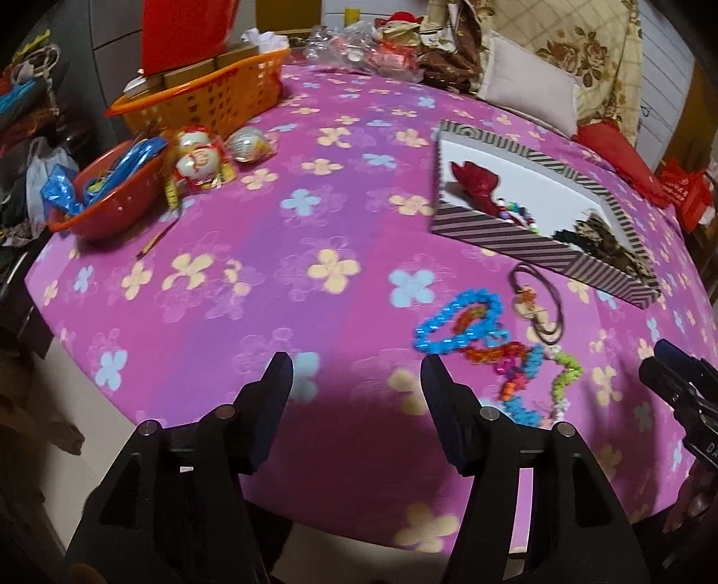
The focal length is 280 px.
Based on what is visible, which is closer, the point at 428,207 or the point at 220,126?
the point at 428,207

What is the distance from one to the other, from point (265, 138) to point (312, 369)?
0.275 m

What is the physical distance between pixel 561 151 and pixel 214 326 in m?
0.686

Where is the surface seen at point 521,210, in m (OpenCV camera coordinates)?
(0.191, -0.097, 0.267)

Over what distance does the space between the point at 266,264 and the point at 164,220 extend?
0.486 feet

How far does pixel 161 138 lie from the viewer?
7.98 inches

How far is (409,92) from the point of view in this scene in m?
0.523

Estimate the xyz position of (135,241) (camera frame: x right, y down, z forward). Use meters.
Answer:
(-0.234, -0.056, 0.223)

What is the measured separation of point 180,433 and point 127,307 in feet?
0.614

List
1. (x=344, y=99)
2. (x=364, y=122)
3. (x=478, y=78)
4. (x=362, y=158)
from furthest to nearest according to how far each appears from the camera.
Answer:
(x=478, y=78)
(x=344, y=99)
(x=364, y=122)
(x=362, y=158)

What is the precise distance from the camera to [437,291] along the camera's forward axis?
20.7cm

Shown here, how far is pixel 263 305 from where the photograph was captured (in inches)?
7.55

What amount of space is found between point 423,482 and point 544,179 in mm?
436

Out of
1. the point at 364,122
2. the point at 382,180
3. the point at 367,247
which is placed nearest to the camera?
the point at 367,247

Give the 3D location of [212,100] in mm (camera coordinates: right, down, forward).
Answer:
(-192, -259, 267)

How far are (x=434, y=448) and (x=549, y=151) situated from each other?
582 millimetres

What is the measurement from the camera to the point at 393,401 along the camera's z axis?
0.524 feet

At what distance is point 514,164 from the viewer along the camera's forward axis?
0.342m

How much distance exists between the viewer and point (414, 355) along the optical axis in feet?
0.582

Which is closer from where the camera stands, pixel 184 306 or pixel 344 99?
pixel 184 306

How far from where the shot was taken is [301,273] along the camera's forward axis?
0.687 feet

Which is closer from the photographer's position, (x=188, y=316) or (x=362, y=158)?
(x=188, y=316)

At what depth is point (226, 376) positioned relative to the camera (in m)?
0.161
